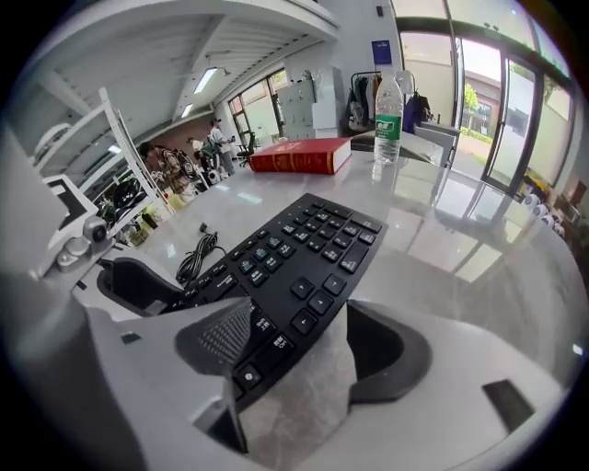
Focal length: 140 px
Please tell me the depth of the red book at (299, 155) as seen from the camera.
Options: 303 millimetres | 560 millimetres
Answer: 303 millimetres
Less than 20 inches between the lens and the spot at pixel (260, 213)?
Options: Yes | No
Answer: Yes
